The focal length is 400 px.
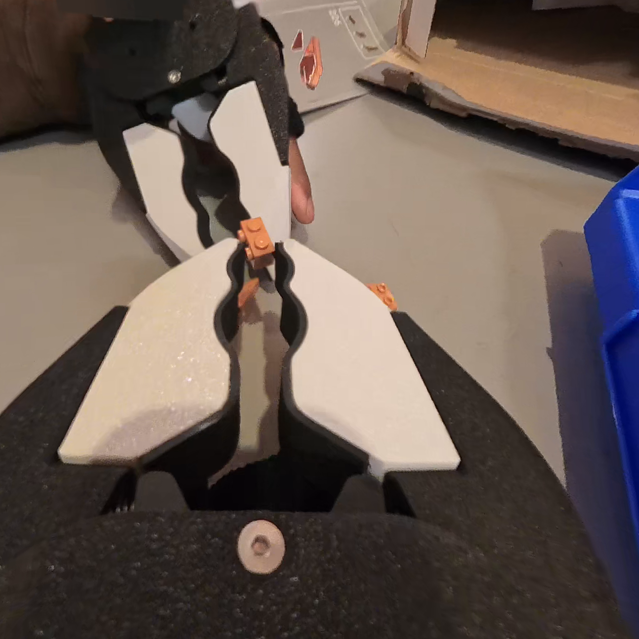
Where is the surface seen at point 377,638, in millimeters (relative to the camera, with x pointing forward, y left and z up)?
(49, -5, -33)

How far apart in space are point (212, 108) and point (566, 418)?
21.4 cm

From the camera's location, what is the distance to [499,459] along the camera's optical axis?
2.89 inches

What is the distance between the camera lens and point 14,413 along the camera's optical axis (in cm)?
6.5

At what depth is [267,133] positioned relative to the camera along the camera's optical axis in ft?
0.561

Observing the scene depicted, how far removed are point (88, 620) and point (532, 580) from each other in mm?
54

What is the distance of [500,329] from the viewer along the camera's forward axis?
210 mm

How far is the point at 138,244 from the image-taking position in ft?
0.738

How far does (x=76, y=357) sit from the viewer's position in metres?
0.076

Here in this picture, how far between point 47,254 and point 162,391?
0.675 feet

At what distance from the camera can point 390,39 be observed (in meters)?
0.348

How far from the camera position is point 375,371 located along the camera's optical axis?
8.5 centimetres

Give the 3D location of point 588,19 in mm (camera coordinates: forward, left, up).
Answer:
(357, -233, 269)

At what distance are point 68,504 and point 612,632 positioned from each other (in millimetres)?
70

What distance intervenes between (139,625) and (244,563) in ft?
0.042

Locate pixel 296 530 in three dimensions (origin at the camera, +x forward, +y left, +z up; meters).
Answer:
(0.056, 0.004, -0.026)

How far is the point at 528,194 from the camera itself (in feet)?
0.837
